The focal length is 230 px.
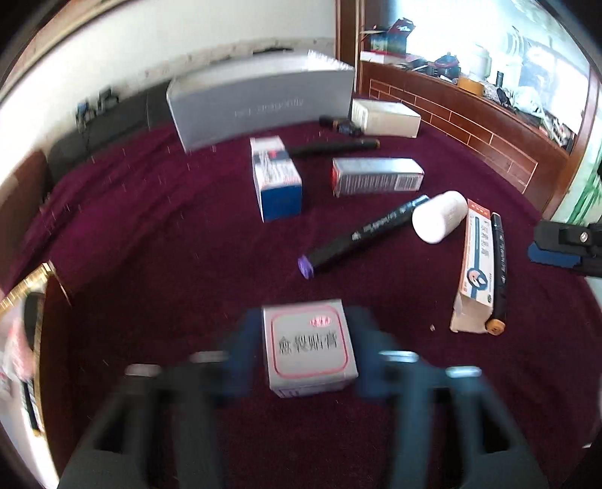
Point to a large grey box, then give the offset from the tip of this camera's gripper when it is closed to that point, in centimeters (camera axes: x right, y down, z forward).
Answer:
[260, 105], offset (-6.0, -25.0, 15.0)

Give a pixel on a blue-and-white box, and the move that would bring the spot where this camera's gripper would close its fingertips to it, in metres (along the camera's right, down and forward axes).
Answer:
[277, 177], offset (-0.020, -0.097, 0.048)

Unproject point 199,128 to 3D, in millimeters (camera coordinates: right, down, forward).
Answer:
(-148, -181, 272)

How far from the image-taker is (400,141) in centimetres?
30.1

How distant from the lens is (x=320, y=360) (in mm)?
78

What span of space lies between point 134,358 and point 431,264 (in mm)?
228

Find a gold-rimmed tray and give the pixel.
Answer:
[55, 319]

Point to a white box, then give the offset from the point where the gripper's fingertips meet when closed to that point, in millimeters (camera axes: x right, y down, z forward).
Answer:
(388, 117), offset (131, -244, 158)

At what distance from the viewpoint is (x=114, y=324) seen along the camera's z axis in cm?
12.9

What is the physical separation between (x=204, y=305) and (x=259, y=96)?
285 millimetres

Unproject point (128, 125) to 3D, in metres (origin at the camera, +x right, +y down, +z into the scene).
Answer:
(-0.941, -0.698, 0.835)

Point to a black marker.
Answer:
[335,147]

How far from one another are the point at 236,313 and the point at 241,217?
0.090m

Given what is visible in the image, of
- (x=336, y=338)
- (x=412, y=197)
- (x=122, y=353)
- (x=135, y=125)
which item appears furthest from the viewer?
(x=135, y=125)

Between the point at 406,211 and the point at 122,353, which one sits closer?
the point at 122,353

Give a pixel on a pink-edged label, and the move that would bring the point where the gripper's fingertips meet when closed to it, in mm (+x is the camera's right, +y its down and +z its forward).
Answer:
[309, 350], offset (3, 1, -49)

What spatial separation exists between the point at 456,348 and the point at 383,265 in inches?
3.16

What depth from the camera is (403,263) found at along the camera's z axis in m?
0.161

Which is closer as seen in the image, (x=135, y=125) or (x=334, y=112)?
(x=334, y=112)

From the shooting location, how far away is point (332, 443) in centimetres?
8.9

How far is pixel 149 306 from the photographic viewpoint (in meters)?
0.141

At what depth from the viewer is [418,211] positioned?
16.8 cm

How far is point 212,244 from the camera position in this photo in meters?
0.177
